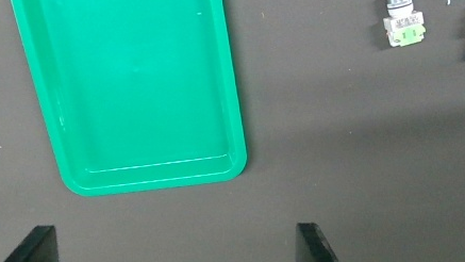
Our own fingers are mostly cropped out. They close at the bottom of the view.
[request] Operator check: the green tray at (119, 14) left or right of TCP?
[reply] left
[request] How far forward is the green tray, measured from the fingertips along where the gripper points, in m? Digits only.
[reply] 0.388
